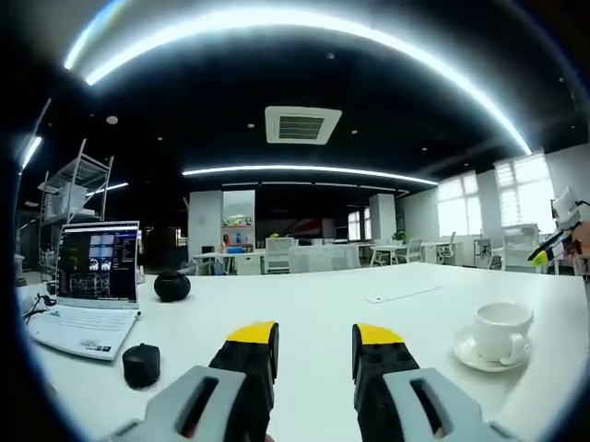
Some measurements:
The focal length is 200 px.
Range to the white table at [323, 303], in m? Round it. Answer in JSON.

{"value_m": 0.55}

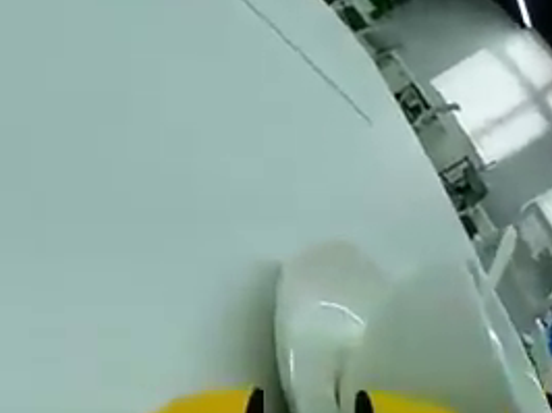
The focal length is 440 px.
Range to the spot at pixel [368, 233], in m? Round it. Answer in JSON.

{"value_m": 0.32}

